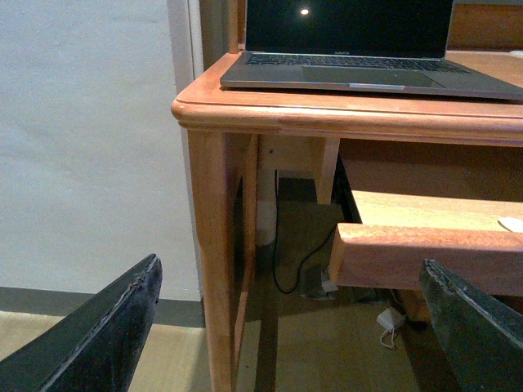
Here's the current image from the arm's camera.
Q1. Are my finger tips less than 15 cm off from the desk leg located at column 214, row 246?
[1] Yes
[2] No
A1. 2

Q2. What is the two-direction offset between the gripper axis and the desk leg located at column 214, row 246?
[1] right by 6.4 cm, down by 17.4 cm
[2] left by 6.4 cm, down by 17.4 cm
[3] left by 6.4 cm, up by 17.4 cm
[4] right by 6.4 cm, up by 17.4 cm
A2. 2

